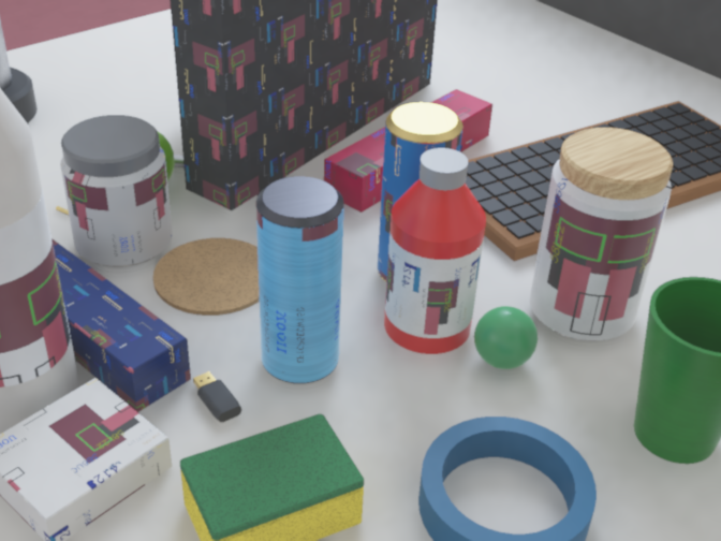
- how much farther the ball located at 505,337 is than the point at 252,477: 10.5 centimeters
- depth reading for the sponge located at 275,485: 52.7 centimeters
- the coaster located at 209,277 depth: 72.6 centimeters
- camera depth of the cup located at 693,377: 55.0 centimeters
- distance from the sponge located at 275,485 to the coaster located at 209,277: 23.8 centimeters
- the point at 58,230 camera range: 77.4 centimeters
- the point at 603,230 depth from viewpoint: 62.6 centimeters
